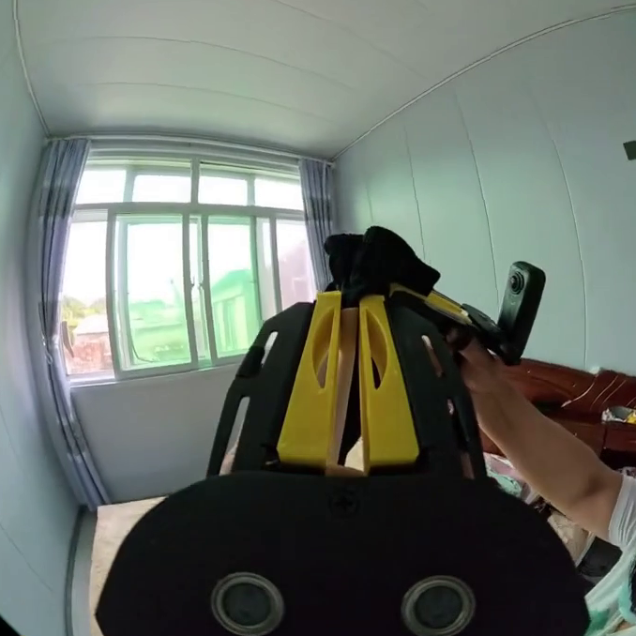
Of the point at (510, 252) and the point at (153, 164), which one is farther from the camera?
The point at (153, 164)

Compute the depth of the point at (295, 91) in camera coordinates.
6.2 ft

Tell me how far into the scene the point at (395, 141) sits, measured from the camera.
7.4 ft

How far back from the lens is the point at (155, 146)?
7.0 ft

What distance is the point at (151, 191) from the camera at?
7.5 ft

Work out how far the point at (420, 95) is from the camera's viewpoint.
6.1 ft

Distance, the point at (395, 141) to the point at (151, 191)?
8.6 ft

